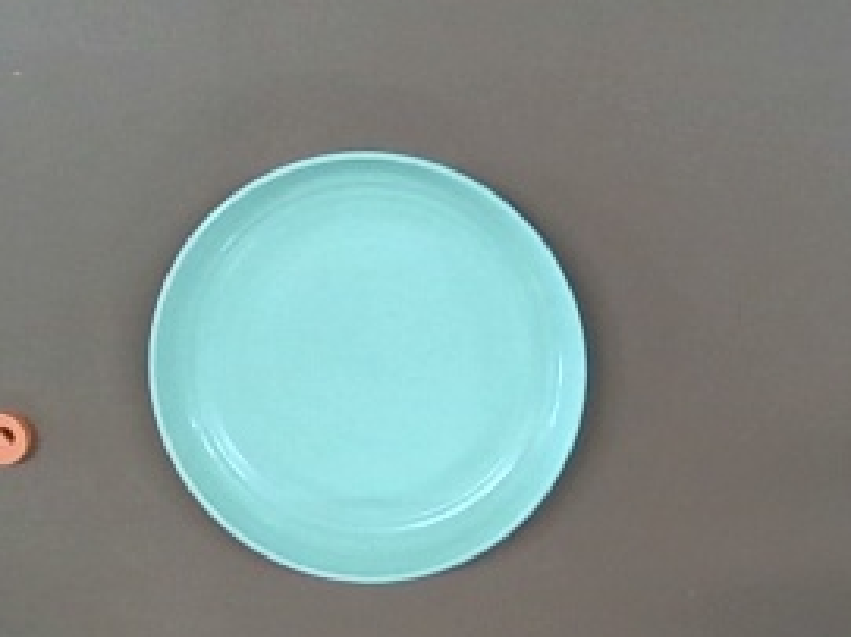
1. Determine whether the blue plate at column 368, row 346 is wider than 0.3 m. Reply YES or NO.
NO
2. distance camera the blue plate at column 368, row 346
I'd estimate 0.569 m.
